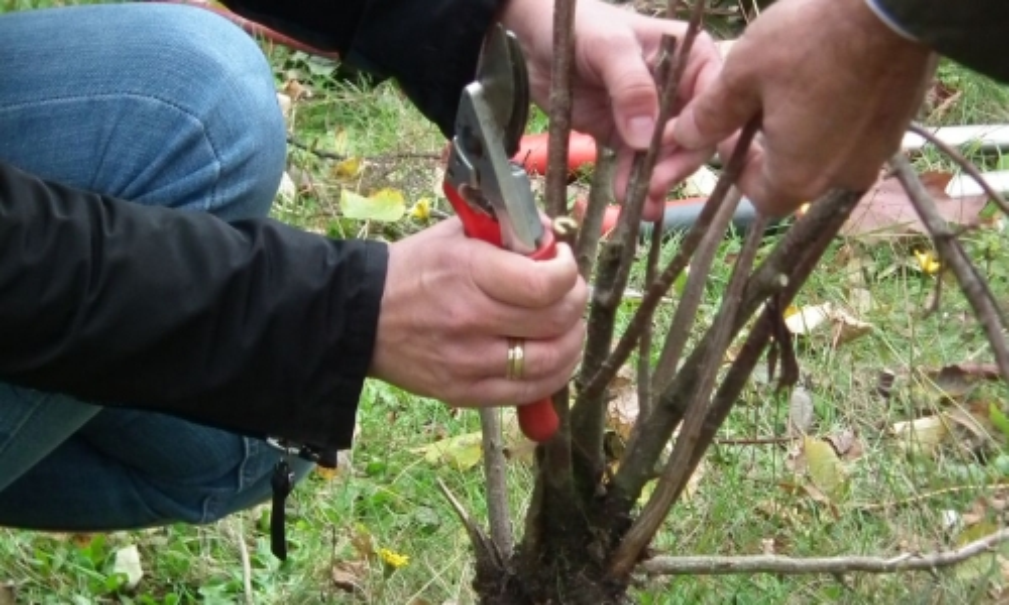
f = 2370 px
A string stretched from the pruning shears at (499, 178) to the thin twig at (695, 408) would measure 214 millimeters.
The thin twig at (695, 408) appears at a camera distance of 1213 millimeters.
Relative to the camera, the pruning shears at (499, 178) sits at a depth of 1059 millimeters.
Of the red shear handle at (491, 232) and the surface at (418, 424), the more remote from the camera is the surface at (418, 424).
